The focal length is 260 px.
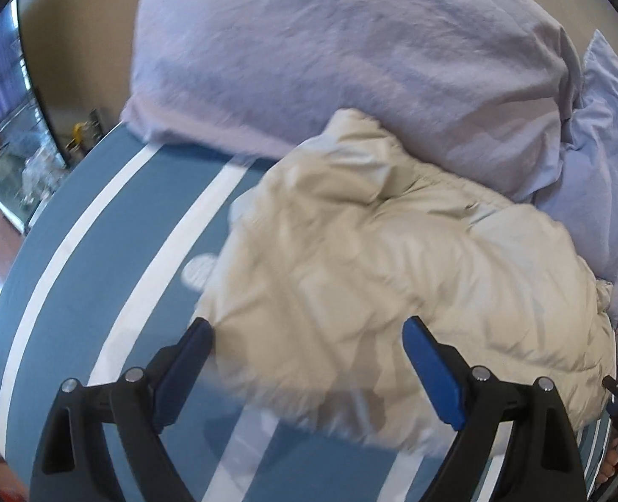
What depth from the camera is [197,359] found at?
3.58 inches

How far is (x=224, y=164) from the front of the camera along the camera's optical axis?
22.0 centimetres

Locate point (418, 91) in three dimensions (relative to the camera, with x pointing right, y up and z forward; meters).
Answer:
(0.103, 0.150, 0.196)

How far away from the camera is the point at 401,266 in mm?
160

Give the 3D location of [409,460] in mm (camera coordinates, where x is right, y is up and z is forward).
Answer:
(69, -143, 125)

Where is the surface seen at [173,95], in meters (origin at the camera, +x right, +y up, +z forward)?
(-0.150, 0.172, 0.222)

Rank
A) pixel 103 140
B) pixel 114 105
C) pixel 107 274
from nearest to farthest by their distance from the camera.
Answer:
pixel 107 274
pixel 103 140
pixel 114 105

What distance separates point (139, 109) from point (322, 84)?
0.227 metres

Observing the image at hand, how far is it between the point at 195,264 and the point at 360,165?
138 millimetres

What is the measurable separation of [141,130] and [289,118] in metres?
0.171

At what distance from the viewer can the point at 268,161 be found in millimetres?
228

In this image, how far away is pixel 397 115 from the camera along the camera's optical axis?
0.227 m

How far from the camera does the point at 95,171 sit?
0.194 metres

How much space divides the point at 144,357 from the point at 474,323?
0.717 ft

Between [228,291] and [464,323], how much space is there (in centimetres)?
14.8

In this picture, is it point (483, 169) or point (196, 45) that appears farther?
point (483, 169)

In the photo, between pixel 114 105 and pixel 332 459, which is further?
pixel 114 105

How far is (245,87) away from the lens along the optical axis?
228 mm

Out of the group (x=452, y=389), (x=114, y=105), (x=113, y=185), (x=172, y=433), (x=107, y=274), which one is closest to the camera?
(x=452, y=389)

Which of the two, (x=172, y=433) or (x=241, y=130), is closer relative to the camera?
(x=172, y=433)

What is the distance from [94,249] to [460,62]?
1.172 feet

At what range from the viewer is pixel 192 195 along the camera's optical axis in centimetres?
19.8

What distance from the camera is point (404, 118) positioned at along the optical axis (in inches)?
8.97
